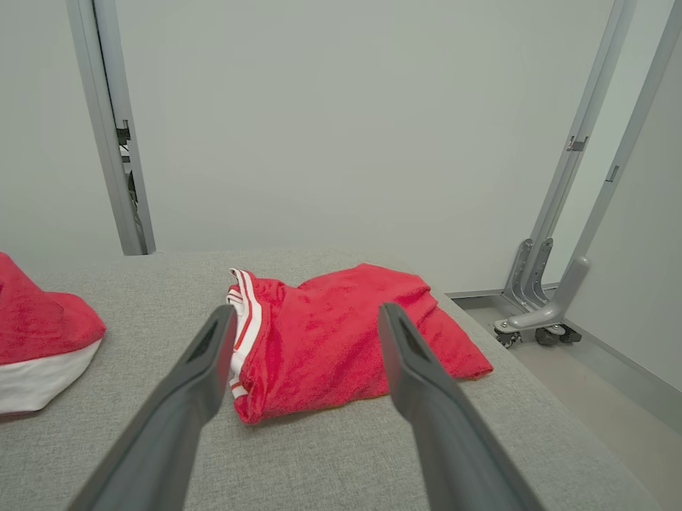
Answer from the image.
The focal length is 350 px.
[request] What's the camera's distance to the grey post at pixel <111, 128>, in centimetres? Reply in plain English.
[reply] Looking through the camera, the grey post at pixel <111, 128> is about 62.9cm away.
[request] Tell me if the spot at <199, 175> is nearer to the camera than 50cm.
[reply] no
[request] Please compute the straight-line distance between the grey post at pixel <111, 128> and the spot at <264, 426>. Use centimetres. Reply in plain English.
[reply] The grey post at pixel <111, 128> and the spot at <264, 426> are 66.2cm apart.
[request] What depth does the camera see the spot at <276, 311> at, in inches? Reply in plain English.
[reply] The z-distance from the camera to the spot at <276, 311> is 11.5in.
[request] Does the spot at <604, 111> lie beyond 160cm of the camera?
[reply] no
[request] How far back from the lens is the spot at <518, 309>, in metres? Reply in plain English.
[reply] The spot at <518, 309> is at a depth of 1.052m.
